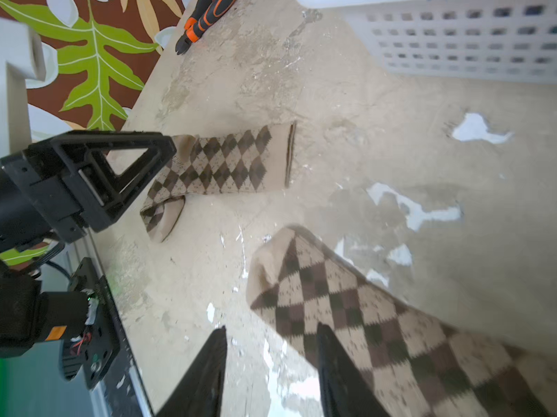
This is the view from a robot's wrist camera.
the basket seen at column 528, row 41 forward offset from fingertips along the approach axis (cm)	8.1
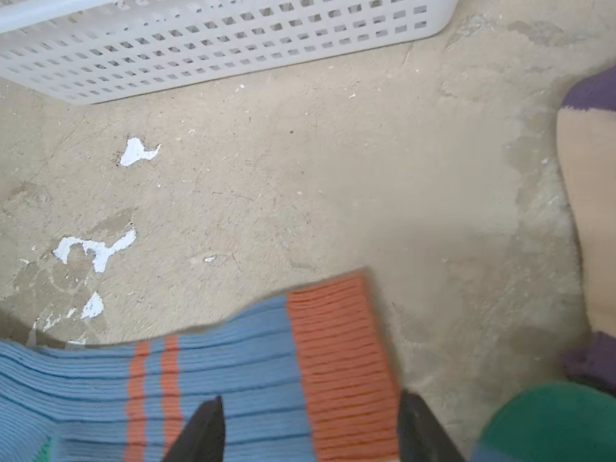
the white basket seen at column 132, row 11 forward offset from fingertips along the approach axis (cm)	14.6
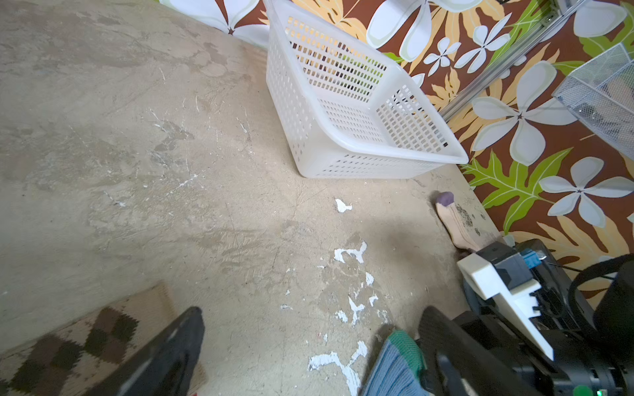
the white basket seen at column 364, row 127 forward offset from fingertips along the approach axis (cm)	42.3
